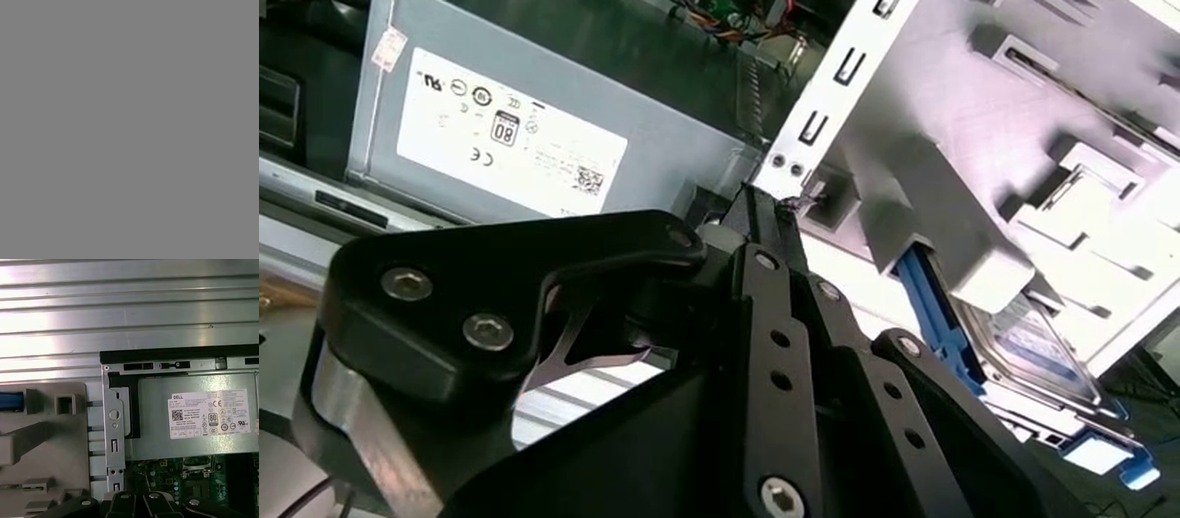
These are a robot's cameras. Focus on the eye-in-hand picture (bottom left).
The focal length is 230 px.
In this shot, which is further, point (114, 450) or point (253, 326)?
point (253, 326)

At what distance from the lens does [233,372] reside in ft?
0.730

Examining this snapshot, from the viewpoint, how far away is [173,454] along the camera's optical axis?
219 mm

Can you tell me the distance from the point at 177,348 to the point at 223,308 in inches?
9.16

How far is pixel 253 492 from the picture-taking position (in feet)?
1.179

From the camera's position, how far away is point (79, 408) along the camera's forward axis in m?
0.357

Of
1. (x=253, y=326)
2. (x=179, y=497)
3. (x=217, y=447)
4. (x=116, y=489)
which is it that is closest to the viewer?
(x=116, y=489)

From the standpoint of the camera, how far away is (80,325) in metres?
0.377

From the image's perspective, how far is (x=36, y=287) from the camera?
0.374 metres

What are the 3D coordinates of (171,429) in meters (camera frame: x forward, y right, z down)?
(0.220, 0.040, 0.038)

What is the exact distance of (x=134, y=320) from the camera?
0.382m

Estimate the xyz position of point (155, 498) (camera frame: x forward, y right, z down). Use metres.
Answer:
(0.112, 0.013, 0.053)

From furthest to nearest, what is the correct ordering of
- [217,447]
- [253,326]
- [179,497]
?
1. [253,326]
2. [179,497]
3. [217,447]

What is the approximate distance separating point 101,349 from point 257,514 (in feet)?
1.166

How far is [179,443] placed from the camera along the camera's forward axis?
22.0 cm

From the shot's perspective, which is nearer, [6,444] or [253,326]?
[6,444]

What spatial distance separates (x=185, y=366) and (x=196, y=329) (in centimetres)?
20.1

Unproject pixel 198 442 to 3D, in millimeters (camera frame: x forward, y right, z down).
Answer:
(221, 65, 51)

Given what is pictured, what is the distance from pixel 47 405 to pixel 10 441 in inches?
5.62

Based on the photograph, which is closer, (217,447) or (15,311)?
(217,447)

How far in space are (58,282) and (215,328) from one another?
27.0cm

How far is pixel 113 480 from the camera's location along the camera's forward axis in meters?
0.200

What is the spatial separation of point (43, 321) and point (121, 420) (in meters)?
0.256
